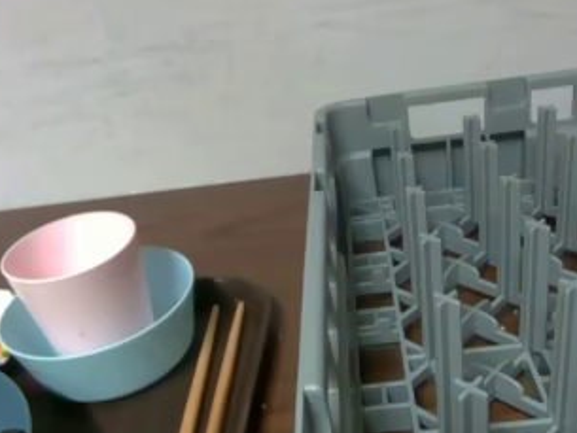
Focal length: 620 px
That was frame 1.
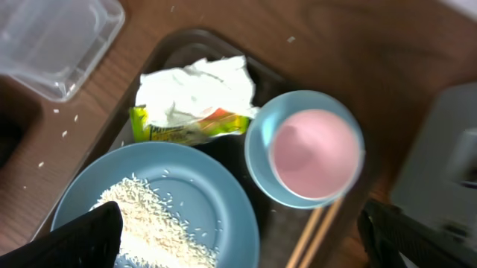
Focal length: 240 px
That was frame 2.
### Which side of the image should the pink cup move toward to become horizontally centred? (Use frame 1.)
right

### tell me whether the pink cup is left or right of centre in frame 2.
right

